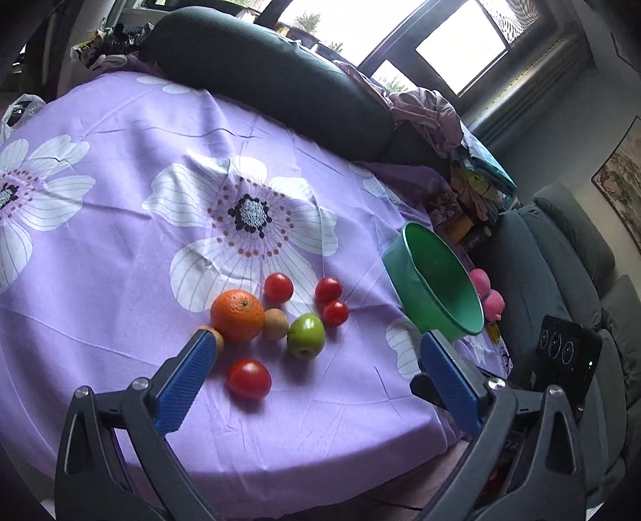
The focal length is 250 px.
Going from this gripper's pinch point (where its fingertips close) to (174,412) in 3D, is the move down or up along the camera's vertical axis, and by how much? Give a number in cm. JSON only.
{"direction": "down", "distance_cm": 1.7}

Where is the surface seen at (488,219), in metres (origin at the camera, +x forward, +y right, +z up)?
(0.784, 0.647, 0.167)

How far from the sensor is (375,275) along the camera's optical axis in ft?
1.001

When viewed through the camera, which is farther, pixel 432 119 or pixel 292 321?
pixel 432 119

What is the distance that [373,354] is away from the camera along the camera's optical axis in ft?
0.820

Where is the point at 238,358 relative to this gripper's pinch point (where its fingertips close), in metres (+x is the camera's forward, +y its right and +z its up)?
(0.042, -0.064, -0.040)

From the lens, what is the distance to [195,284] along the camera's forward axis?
18.4cm

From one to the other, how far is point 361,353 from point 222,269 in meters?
0.166

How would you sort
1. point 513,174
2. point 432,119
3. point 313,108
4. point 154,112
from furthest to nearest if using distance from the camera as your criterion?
point 513,174 → point 432,119 → point 313,108 → point 154,112

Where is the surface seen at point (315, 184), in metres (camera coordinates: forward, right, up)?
(0.423, -0.010, 0.139)

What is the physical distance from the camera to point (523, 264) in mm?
702

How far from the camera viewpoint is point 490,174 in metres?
0.657

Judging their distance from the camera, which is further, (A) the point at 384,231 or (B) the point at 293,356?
(A) the point at 384,231

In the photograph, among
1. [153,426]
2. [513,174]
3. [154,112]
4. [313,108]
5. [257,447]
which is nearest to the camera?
[153,426]

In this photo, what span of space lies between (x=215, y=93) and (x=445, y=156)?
71.6 centimetres

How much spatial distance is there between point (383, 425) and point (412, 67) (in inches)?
60.26

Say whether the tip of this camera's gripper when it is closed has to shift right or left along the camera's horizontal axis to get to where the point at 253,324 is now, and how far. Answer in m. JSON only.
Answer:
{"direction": "left", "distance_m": 0.050}

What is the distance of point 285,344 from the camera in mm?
210

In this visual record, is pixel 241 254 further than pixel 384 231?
No

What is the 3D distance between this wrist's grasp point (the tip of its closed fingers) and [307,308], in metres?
0.126

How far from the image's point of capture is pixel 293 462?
119 millimetres

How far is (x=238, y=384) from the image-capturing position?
0.144 meters

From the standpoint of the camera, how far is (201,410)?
12.1 cm

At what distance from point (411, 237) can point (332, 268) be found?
18.7cm

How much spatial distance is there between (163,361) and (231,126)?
39.7 cm

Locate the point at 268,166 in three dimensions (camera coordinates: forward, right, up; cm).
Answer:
(35.0, -8.1, 14.7)

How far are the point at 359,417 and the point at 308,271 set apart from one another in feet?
0.548
